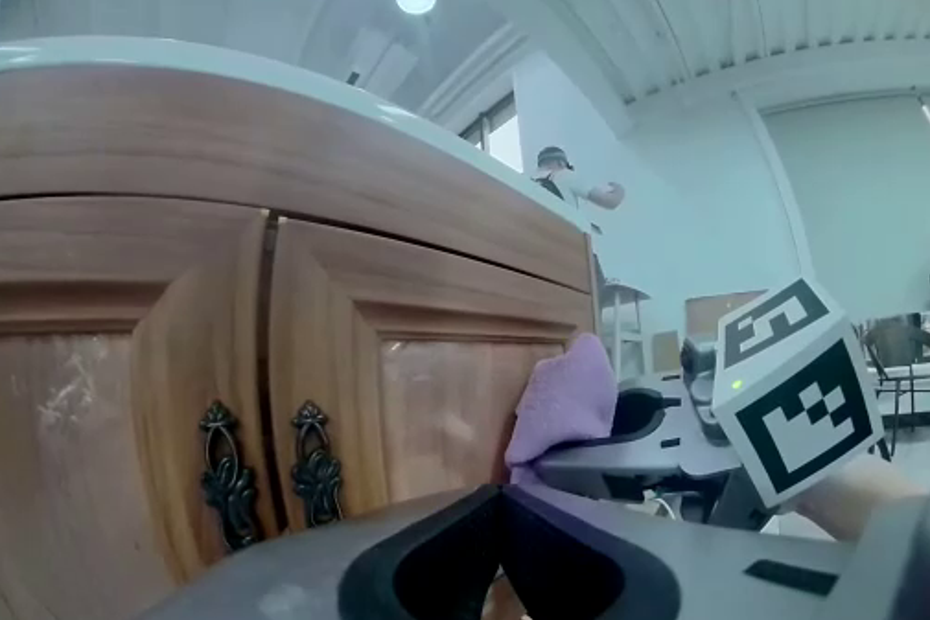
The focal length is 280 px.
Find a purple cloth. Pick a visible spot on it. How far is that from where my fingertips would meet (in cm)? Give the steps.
Where the fingertips would meet: at (509, 476), depth ~ 11.0 cm
Purple cloth: at (571, 392), depth ~ 17.2 cm
Forward = object depth - fingertip depth = 17.2 - 11.0 = 6.2 cm
Right of the fingertips ~ 4.4 cm
Down from the fingertips ~ -2.5 cm
Straight-line distance = sqrt(forward**2 + right**2 + down**2) = sqrt(6.2**2 + 4.4**2 + (-2.5)**2) = 8.0 cm
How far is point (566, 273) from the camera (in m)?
0.250
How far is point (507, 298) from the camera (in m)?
0.189
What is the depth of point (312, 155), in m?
0.102
